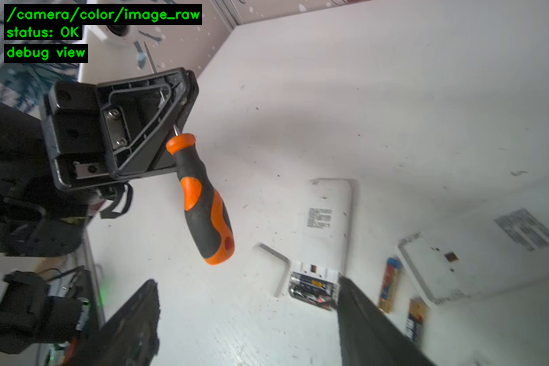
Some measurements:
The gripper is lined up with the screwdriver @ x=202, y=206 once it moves 26 mm to the left and 1 mm up.
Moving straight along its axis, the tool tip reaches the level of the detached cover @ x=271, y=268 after 120 mm.
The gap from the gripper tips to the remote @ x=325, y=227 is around 173 mm.
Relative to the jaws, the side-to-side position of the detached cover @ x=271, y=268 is 28 mm to the right.
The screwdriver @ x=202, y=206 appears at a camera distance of 138 mm.
